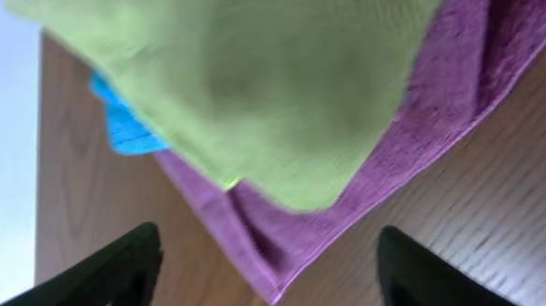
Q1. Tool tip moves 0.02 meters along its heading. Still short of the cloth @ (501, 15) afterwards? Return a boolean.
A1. True

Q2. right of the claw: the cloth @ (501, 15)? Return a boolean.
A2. True

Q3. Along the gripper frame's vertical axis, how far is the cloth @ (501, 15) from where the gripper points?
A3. 0.067 meters up

